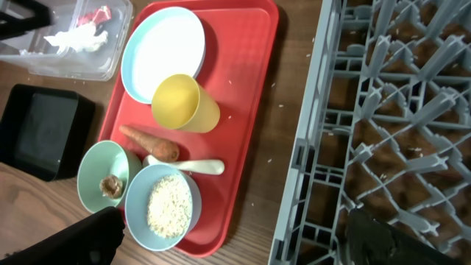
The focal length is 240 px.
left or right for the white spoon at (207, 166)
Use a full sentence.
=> To line up with the white spoon at (207, 166), the gripper must shift left.
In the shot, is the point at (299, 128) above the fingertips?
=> Yes.
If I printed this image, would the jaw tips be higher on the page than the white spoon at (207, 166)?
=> No.
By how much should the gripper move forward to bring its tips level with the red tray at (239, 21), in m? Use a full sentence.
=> For the fingertips to be even with the red tray at (239, 21), the arm must advance 0.363 metres.
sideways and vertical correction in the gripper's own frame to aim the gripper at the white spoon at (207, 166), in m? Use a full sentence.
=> It's 0.040 metres to the left and 0.125 metres down in the gripper's frame.
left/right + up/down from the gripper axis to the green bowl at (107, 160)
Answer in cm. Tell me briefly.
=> It's 23.3 centimetres to the left and 15.8 centimetres down.
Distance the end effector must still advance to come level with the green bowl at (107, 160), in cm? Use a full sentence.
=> Only counting the approach direction, the green bowl at (107, 160) is forward of the fingertip plane by 30.1 centimetres.
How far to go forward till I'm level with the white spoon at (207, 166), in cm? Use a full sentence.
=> The fingertips would come level with the white spoon at (207, 166) after a forward move of 23.2 centimetres.
